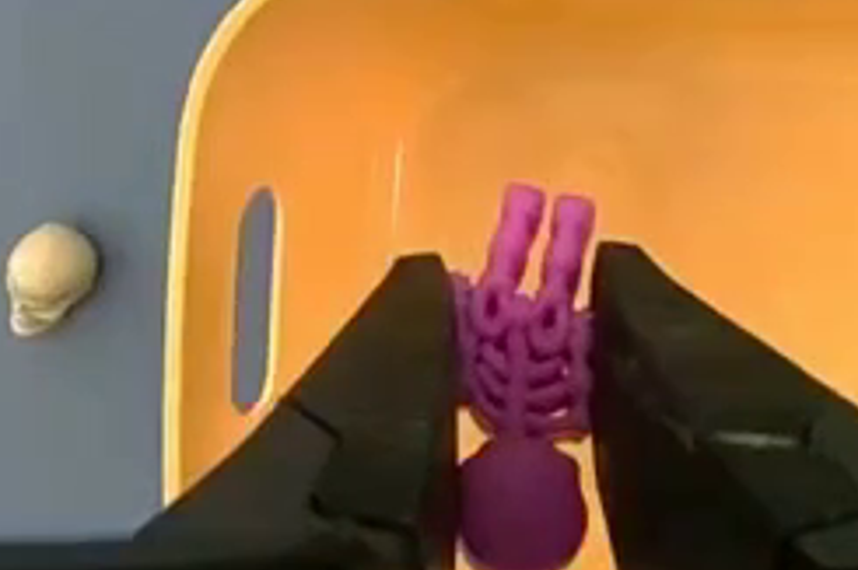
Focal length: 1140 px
Does the small cream plastic skull at (50,260) measure less than 30 millimetres from side to side? Return a boolean. true
i need the depth for the small cream plastic skull at (50,260) about 213 millimetres
